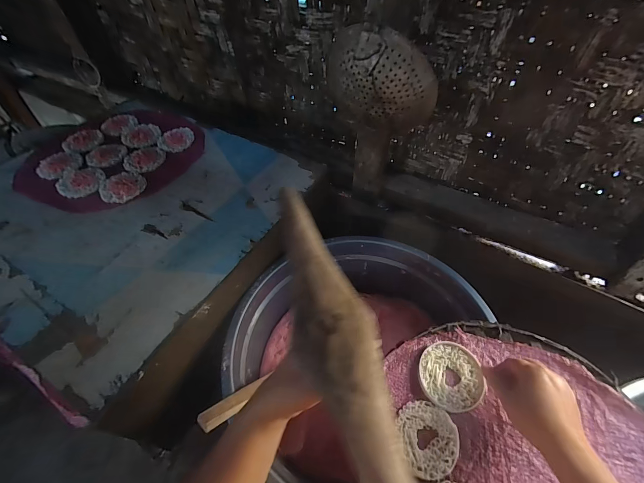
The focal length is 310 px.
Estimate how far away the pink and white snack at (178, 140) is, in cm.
68.8
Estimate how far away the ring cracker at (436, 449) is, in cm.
38.0
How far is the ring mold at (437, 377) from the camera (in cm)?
42.5
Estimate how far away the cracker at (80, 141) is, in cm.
68.7
